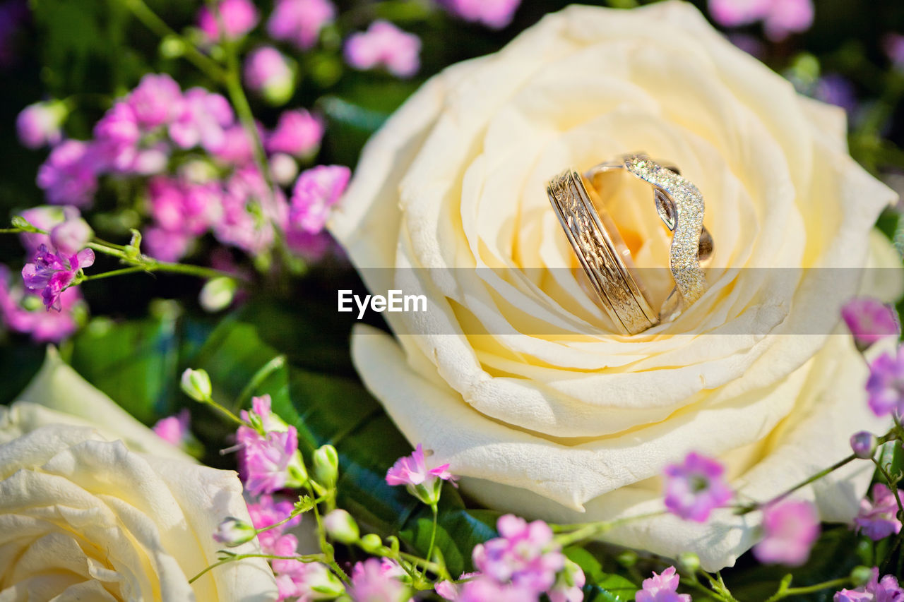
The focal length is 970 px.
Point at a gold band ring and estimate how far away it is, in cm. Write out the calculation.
Location: (615, 250)
Edge pixels: (587, 171), (680, 312)
Size in pixels = √((680 − 587)² + (312 − 171)²) = 169 px
Physical size ≈ 1.9 cm
Distance = focal length × physical size ÷ size in pixels = 970 × 1.9 ÷ 169 = 10.9 cm
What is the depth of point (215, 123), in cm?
14.1
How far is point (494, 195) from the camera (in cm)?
11.2
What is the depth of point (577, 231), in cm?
11.0
